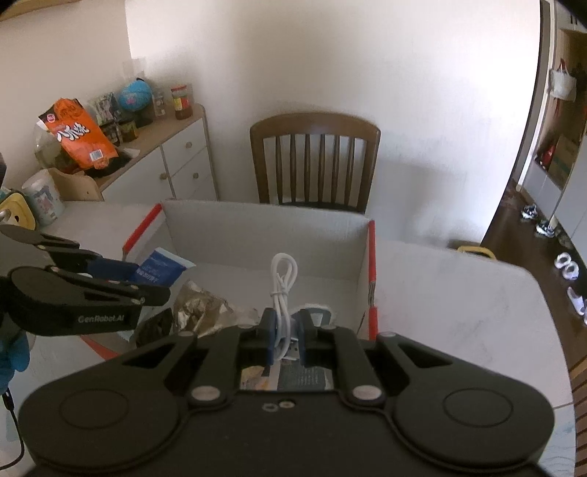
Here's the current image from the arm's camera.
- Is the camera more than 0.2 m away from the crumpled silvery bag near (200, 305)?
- yes
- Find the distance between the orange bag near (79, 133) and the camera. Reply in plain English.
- 0.481 m, roughly.
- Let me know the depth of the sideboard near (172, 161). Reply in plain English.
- Estimated at 0.861 m.
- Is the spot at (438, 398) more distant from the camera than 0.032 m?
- yes
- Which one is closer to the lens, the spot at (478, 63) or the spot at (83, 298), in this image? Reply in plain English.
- Closer: the spot at (83, 298)
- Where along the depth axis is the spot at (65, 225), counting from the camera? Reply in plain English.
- It's 0.505 m away.
